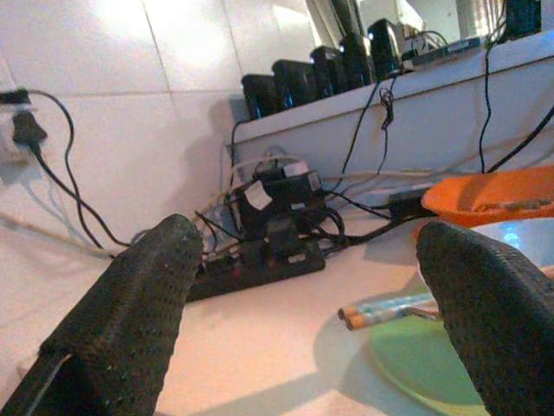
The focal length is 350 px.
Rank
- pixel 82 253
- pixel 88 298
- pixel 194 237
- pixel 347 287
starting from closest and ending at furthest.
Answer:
pixel 88 298 → pixel 194 237 → pixel 347 287 → pixel 82 253

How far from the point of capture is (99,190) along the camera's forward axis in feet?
1.756

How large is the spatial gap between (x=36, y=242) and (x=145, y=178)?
8.00 inches

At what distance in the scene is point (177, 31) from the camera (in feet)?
2.370

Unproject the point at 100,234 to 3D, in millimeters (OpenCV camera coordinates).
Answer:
(-271, 40, 528)

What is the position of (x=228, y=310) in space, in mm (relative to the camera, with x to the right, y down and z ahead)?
(-64, 130, 442)

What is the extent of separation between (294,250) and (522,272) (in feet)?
1.379

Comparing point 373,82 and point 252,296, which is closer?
point 252,296

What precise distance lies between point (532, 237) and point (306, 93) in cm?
55.0

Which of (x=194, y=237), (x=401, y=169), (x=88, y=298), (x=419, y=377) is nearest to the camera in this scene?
(x=88, y=298)

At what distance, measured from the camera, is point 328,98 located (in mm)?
654

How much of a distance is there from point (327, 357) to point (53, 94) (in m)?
0.510

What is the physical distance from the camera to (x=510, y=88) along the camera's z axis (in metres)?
0.510

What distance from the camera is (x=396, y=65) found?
62.5 cm

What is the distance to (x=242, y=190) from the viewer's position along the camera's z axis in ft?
2.163

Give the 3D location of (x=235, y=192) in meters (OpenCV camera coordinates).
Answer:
(-0.087, -0.029, 0.685)

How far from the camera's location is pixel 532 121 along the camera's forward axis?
1.664 ft

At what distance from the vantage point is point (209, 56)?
2.614 feet

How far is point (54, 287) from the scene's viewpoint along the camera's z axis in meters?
0.470

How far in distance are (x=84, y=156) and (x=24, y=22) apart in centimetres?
19.3

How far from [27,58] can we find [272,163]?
440 mm

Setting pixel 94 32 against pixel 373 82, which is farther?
pixel 373 82
